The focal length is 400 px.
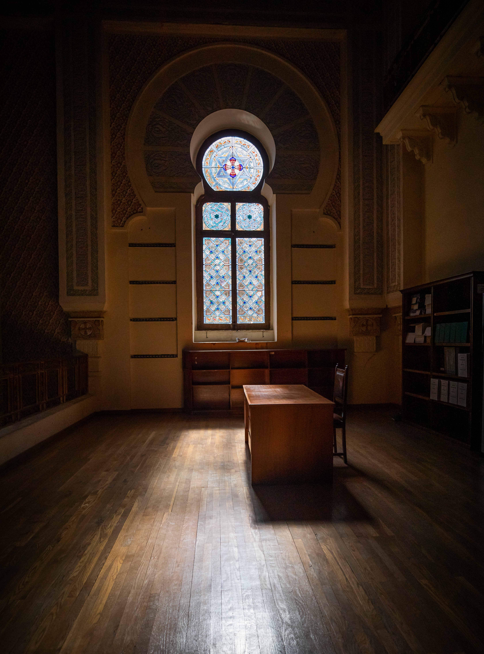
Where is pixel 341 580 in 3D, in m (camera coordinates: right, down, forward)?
(0.45, 1.16, 1.84)

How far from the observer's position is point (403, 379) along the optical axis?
5.14 metres

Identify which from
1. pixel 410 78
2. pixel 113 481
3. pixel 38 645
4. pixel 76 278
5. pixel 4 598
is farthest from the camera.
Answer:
pixel 76 278

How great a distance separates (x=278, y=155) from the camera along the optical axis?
6281 millimetres

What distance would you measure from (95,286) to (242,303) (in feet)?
7.49

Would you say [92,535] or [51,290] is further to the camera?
[51,290]

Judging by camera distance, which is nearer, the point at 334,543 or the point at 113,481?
the point at 334,543

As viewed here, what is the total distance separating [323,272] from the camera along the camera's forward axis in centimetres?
631

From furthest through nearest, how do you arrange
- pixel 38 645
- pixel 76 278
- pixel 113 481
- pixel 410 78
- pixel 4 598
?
pixel 76 278
pixel 410 78
pixel 113 481
pixel 4 598
pixel 38 645

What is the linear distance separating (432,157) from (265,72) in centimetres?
291

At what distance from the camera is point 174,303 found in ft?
20.1

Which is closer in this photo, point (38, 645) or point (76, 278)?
point (38, 645)

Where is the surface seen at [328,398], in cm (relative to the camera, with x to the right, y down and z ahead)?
(132, 109, 614)

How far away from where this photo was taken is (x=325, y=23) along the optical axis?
607 centimetres

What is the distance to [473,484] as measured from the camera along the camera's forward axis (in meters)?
3.02

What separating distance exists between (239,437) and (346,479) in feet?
5.63

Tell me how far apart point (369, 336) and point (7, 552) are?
5.27 meters

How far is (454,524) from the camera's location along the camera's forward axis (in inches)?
93.6

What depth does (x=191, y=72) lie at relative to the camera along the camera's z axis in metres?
6.14

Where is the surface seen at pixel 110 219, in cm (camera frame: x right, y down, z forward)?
(-196, -162, 603)

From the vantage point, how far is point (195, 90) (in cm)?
617

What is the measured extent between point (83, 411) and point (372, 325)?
4383 mm

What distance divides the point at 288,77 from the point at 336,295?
11.3 ft
